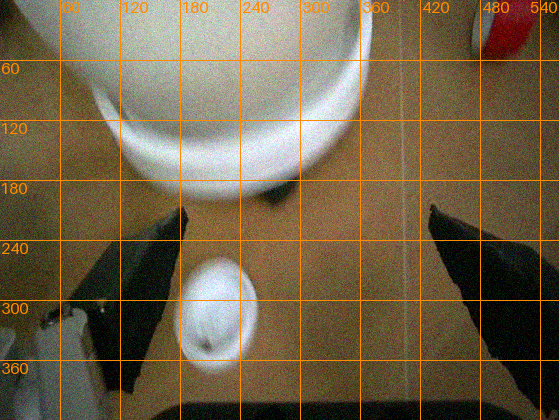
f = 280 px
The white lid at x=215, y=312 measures 0.099 m across.
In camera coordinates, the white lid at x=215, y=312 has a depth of 0.333 m.
